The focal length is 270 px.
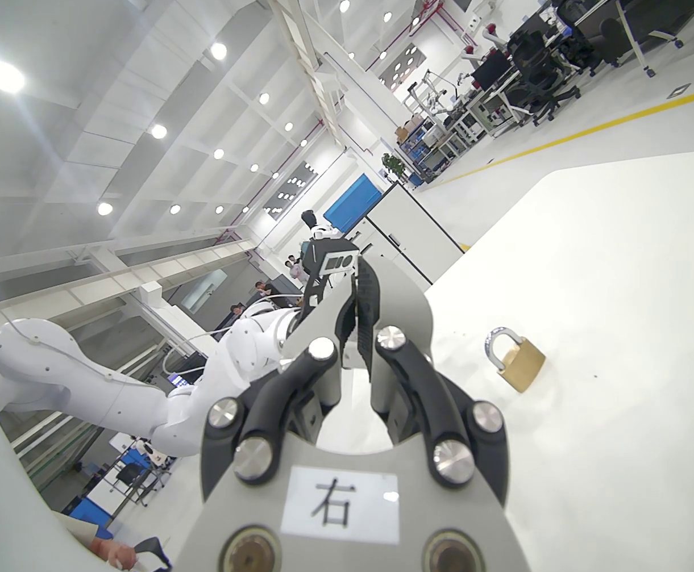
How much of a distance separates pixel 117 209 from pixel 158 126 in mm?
1404

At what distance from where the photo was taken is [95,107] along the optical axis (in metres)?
2.548

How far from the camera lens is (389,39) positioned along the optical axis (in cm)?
530.6

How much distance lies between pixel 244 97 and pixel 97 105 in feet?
6.916

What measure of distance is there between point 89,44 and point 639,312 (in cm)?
381.6

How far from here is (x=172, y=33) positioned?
2.529 meters

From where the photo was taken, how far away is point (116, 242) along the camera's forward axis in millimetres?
4233

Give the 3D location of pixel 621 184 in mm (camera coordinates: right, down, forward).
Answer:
(363, -133, 330)

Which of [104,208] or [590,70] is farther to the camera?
[104,208]

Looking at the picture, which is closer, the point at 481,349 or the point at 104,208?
the point at 481,349

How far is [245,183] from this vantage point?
575.0 centimetres

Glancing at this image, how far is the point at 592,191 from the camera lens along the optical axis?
1.220 ft

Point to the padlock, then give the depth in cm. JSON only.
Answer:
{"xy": [521, 364], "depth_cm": 25.9}

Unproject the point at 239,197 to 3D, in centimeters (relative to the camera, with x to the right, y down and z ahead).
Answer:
(-232.4, -198.7, 595.8)

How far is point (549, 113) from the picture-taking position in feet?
10.438

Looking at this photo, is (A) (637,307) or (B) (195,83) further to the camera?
(B) (195,83)

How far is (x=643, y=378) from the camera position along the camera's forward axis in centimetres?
18.1

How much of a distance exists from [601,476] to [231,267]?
633.1 cm
